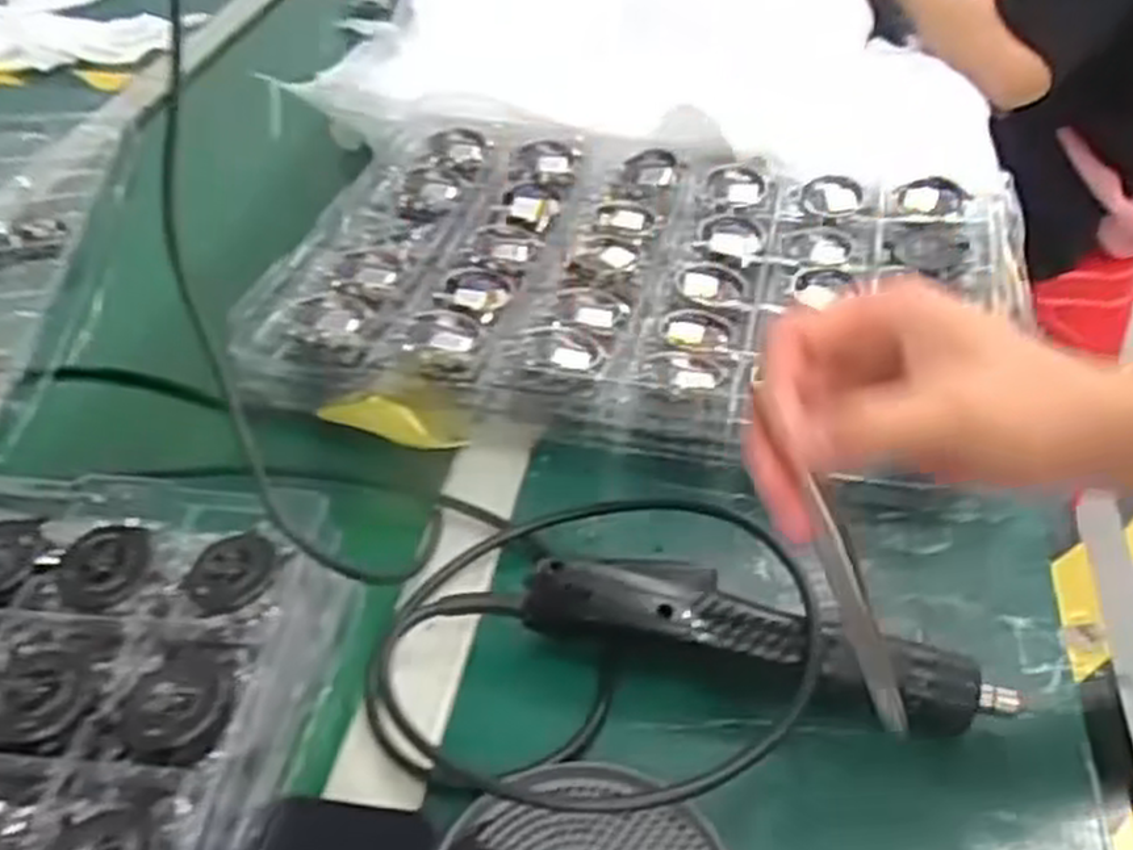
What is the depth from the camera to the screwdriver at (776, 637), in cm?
46.4
